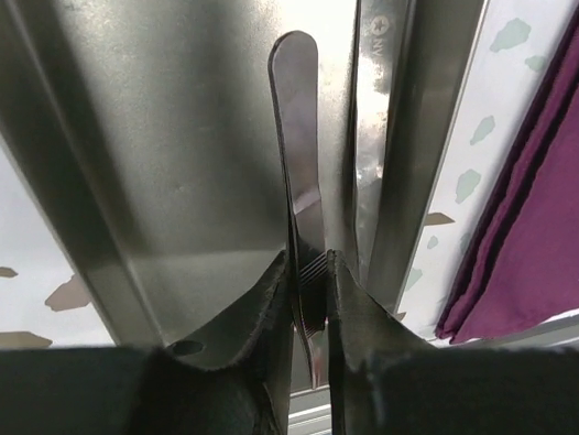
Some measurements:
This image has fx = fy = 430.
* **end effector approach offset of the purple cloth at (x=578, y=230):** 0.037 meters.
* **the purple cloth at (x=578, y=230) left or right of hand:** Right.
